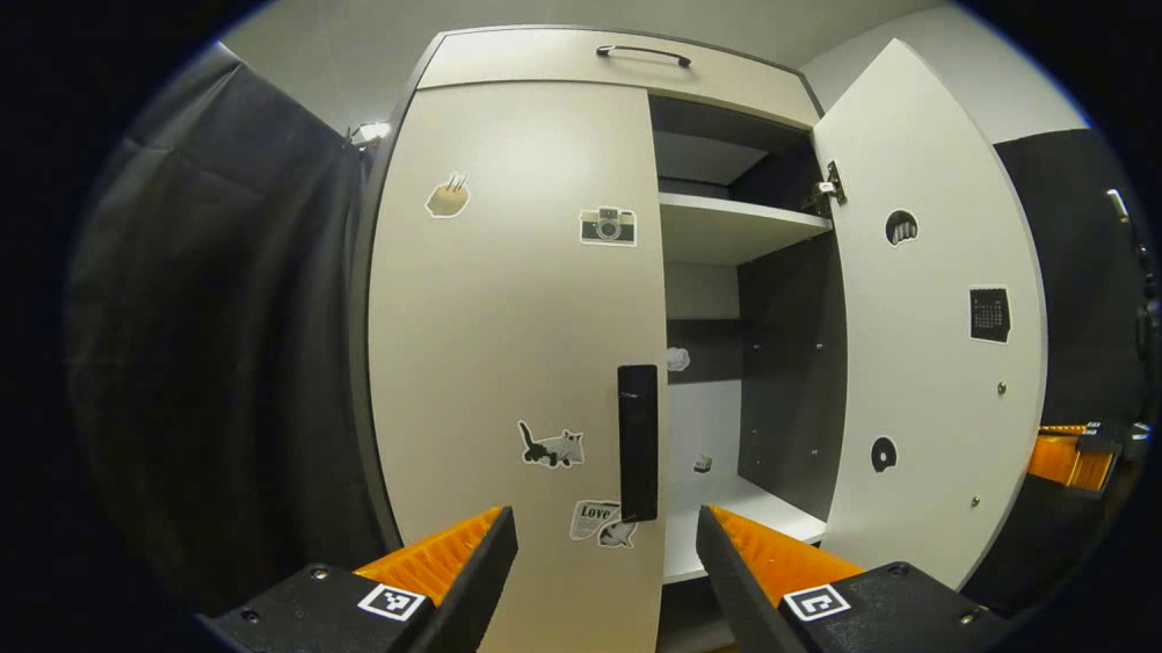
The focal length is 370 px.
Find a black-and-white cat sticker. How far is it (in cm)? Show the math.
Pixel: (554, 451)
Endpoints: (524, 442), (582, 452)
Apparent span = √((582 − 524)² + (452 − 442)²) = 59 px
True span ≈ 4.6 cm
Distance from the camera = focal length × true span ÷ apparent span = 370 × 4.6 ÷ 59 = 28.8 cm
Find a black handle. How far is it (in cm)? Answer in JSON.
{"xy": [637, 376], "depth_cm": 24.9}
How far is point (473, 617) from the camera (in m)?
0.077
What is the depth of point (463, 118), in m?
0.255
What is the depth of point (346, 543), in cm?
54.7
